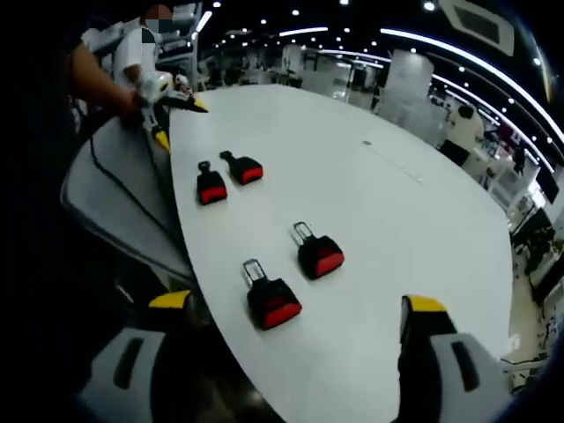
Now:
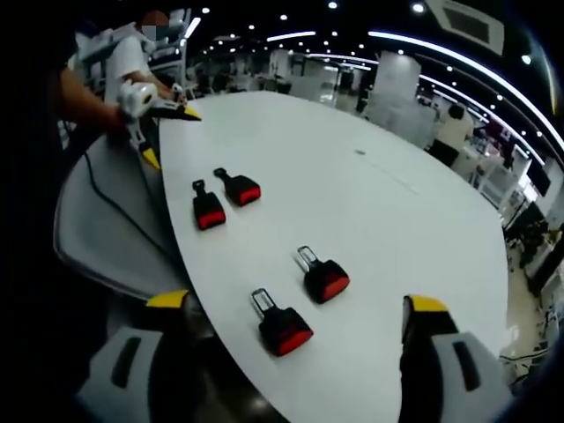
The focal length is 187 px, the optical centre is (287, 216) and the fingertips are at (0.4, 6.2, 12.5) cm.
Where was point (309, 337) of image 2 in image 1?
[298, 311]
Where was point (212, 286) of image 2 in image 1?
[207, 257]
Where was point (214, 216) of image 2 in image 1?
[216, 191]
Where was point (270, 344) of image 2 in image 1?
[257, 316]
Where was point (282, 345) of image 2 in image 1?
[269, 318]
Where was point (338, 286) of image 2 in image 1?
[332, 263]
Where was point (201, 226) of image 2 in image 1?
[203, 200]
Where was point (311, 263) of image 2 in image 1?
[306, 238]
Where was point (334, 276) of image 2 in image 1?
[328, 251]
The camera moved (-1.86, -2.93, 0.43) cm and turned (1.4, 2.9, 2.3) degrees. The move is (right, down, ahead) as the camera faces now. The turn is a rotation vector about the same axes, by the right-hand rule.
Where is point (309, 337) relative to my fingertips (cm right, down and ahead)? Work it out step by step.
Same point in image 1: (298, 311)
Lens distortion: too large to triangulate
Depth ≈ 18.0 cm
Right of the camera ≈ 2.5 cm
Down from the camera ≈ 13.8 cm
Offset = (right, down, depth) − fingertips = (2.5, 13.8, 18.0) − (0.4, 6.2, 12.5) = (2.1, 7.6, 5.5) cm
If I closed now, would that point be between the fingertips? no
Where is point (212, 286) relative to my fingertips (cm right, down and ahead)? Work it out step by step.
Same point in image 1: (207, 257)
Lens distortion: too large to triangulate
Depth ≈ 23.0 cm
Right of the camera ≈ -10.4 cm
Down from the camera ≈ 9.8 cm
Offset = (right, down, depth) − fingertips = (-10.4, 9.8, 23.0) − (0.4, 6.2, 12.5) = (-10.8, 3.6, 10.5) cm
If I closed now, would that point be between the fingertips? no
